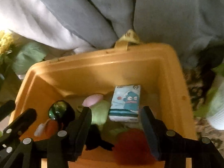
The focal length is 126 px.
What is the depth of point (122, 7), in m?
0.197
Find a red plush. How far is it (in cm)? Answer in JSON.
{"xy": [134, 146], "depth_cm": 17.1}
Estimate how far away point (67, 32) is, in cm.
32.5
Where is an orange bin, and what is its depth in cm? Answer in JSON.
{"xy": [98, 67], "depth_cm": 22.0}
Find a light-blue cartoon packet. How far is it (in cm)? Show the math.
Pixel: (126, 102)
Edges: (111, 102), (139, 104)
Span in pixels = √((139 − 111)² + (104 − 102)²) = 28 px
Physical span ≈ 5.1 cm
Depth = focal length × physical span / span in pixels = 126 × 5.1 / 28 = 22.9 cm
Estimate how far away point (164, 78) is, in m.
0.184
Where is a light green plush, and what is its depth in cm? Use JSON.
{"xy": [101, 114], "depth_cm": 21.2}
